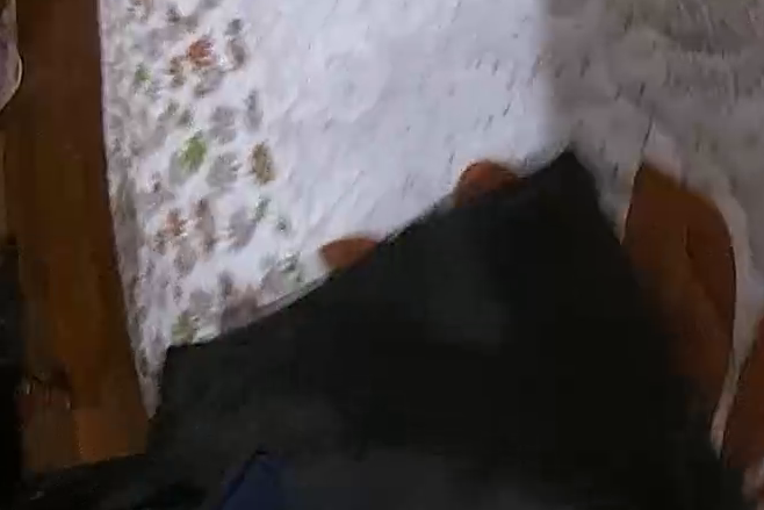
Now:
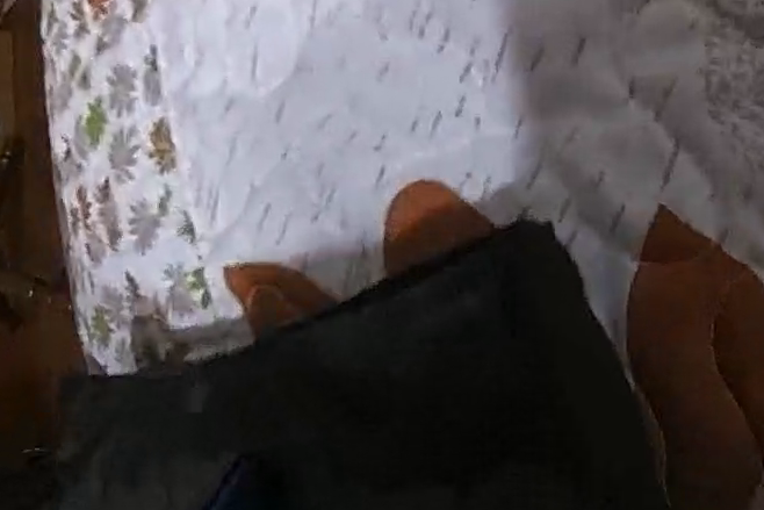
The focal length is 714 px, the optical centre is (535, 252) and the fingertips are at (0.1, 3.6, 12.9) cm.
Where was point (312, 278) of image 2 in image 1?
[396, 242]
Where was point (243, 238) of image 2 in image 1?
[337, 223]
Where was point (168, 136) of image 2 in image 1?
[268, 156]
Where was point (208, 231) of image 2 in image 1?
[303, 224]
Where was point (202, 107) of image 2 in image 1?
[303, 129]
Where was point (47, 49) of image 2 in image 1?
[131, 105]
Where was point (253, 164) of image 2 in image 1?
[347, 167]
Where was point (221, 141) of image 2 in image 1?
[319, 153]
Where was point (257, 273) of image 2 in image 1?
[348, 245]
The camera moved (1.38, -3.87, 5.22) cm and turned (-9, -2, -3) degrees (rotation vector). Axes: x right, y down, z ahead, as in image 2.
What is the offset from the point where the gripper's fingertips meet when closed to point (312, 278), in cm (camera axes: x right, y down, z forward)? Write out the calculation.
Same point in image 1: (396, 242)
Lens distortion: small
With the camera's turn undone = (396, 242) rotated by (9, 2, 3) degrees = (423, 122)
Parallax in y = 122 - 278 = -156 px
Pixels from centre = 122 - 252 = -130 px
Depth = (focal length * move down - pixels from centre * move ahead) / parallax = (714 * (-3.87) - (-130) * 5.22) / (-156) = (-2763.18 - (-678.6)) / (-156) = -2084.58 / (-156) = 13.4 cm
Right of the camera = (x - centre x) * depth / focal length = (312 - 535) * 13.4 / 714 = -4.2 cm
Down from the camera = (y - centre y) * depth / focal length = (278 - 252) * 13.4 / 714 = 0.5 cm
Offset = (right, down, depth) - fingertips = (-4.2, 0.5, 13.4) - (0.1, 3.6, 12.9) = (-4.3, -3.1, 0.5) cm
Between the fingers? no
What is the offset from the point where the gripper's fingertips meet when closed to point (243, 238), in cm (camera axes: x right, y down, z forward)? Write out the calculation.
Same point in image 1: (337, 223)
Lens distortion: large, but it mostly cancels out here
With the camera's turn undone = (337, 223) rotated by (9, 2, 3) degrees = (365, 100)
Parallax in y = 100 - 238 = -138 px
Pixels from centre = 100 - 252 = -152 px
Depth = (focal length * move down - pixels from centre * move ahead) / parallax = (714 * (-3.87) - (-152) * 5.22) / (-138) = (-2763.18 - (-793.44)) / (-138) = -1969.74 / (-138) = 14.3 cm
Right of the camera ≈ -6.2 cm
Down from the camera ≈ -0.3 cm
Offset = (right, down, depth) - fingertips = (-6.2, -0.3, 14.3) - (0.1, 3.6, 12.9) = (-6.3, -3.9, 1.4) cm
Between the fingers? no
